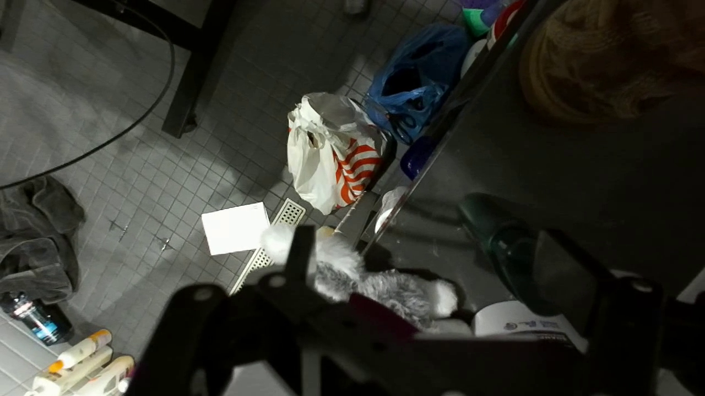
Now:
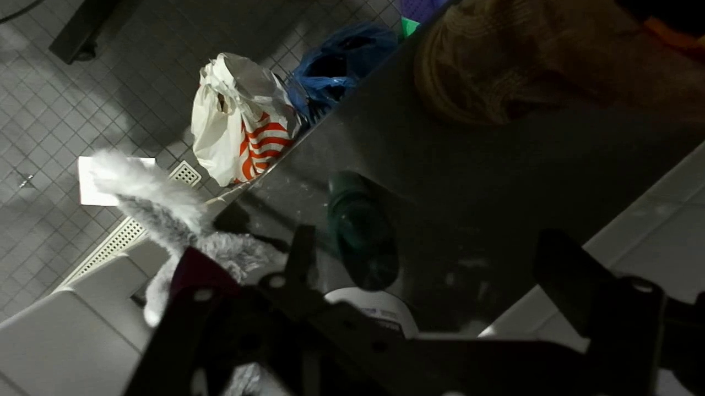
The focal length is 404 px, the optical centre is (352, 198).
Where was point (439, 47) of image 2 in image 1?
[548, 62]
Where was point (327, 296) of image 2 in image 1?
[477, 316]
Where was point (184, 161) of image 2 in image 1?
[287, 199]
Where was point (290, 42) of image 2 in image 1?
[359, 65]
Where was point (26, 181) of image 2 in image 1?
[166, 244]
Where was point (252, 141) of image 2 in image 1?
[345, 167]
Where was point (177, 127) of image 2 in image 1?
[276, 170]
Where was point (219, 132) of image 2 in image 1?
[314, 165]
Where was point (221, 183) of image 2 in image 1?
[325, 212]
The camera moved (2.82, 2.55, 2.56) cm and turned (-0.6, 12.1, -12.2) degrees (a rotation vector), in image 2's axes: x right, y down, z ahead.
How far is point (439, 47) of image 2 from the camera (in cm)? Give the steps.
Same point in image 1: (548, 62)
Lens distortion: small
With the camera's turn undone = (548, 62) rotated by (0.6, -12.1, 12.2) degrees = (474, 101)
Disparity in y = 101 - 47 = 54 px
Pixels from centre = 101 - 198 = -97 px
Depth = (focal length * move down - pixels from centre * move ahead) / disparity = (404 * 2.55 - (-97) * 2.56) / 54 = (1030.2 - (-248.32)) / 54 = 1278.52 / 54 = 23.7 cm
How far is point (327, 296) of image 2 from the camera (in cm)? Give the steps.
Same point in image 1: (477, 316)
Lens distortion: small
With the camera's turn undone = (477, 316) rotated by (0.6, -12.1, 12.2) degrees = (363, 321)
Disparity in x = 363 - 327 = 36 px
Pixels from centre = 363 - 352 = 11 px
Depth = (focal length * move right - pixels from centre * move ahead) / disparity = (404 * 2.82 - 11 * 2.56) / 36 = (1139.28 - 28.16) / 36 = 1111.12 / 36 = 30.9 cm
